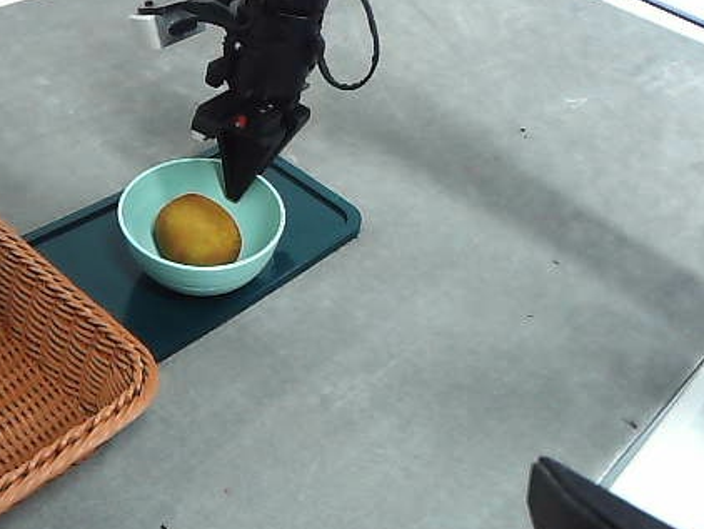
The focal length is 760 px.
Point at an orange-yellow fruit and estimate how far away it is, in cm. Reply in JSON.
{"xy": [199, 231], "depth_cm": 54.8}
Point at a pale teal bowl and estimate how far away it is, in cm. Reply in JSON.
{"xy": [257, 242], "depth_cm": 57.6}
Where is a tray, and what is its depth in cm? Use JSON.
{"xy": [316, 207], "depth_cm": 65.0}
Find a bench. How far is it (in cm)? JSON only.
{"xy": [507, 201], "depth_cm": 68.3}
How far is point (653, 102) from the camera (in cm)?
82.4
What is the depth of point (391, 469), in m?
0.475
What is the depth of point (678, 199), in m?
0.704
